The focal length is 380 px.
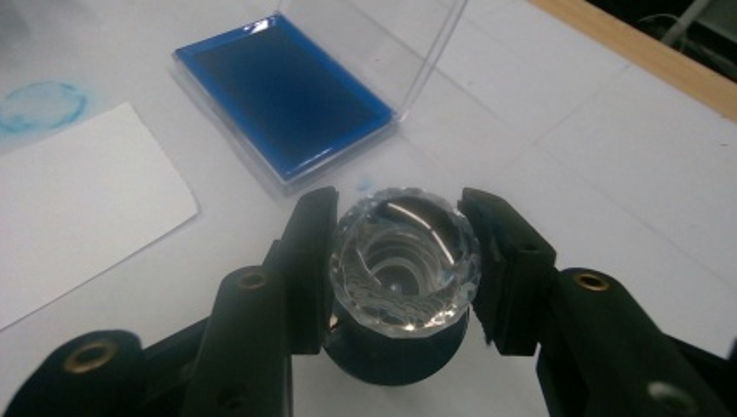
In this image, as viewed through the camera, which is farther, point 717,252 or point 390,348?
point 717,252

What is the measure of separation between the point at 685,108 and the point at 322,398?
1.139 ft

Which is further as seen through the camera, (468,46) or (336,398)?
(468,46)

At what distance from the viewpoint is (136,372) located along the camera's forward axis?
5.7 cm

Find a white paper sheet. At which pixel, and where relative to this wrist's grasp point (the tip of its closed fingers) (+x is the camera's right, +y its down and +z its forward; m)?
[79, 209], offset (-0.164, -0.006, 0.089)

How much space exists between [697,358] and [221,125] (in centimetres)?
24.6

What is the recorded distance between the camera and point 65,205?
20.2 centimetres

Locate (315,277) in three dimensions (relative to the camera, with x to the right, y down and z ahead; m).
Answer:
(-0.011, 0.014, 0.077)

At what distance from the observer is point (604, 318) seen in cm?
6.0

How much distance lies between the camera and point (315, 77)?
0.836 ft

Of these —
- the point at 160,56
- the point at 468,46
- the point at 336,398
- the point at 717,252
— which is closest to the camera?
the point at 336,398

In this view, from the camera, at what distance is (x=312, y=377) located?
0.556 feet

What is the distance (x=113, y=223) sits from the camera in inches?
7.84

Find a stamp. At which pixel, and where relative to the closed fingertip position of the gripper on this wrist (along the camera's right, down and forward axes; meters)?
(405, 261), offset (0.000, 0.006, -0.023)

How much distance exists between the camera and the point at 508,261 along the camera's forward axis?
7.8 cm

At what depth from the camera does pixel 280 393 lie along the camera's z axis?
1.93 inches

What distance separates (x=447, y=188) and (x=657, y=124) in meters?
0.188

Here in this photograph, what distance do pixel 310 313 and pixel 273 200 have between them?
0.147 meters

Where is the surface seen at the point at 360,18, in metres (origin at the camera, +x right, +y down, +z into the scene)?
(-0.006, -0.163, 0.322)
